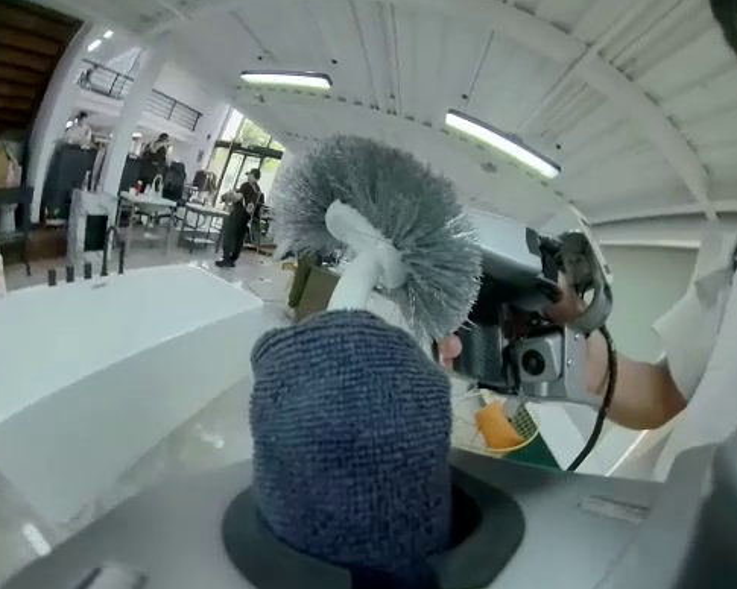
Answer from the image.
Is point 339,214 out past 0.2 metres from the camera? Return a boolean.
False

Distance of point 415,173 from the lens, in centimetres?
10.8 centimetres.

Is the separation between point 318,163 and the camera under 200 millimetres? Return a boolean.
True

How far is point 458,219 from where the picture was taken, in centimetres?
11.0 centimetres.

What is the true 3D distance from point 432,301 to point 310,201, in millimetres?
84 millimetres.

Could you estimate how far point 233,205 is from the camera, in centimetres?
313.4 centimetres.

